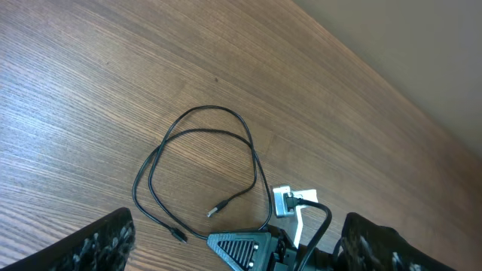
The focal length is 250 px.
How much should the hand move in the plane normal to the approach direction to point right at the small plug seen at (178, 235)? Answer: left: 7.6cm; down: 16.8cm
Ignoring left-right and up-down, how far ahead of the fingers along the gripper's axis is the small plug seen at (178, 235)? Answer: 14.3cm
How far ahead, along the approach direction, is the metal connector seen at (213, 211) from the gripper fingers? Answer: 18.1cm
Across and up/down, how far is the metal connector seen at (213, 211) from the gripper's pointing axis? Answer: left: 3.7cm; down: 16.5cm
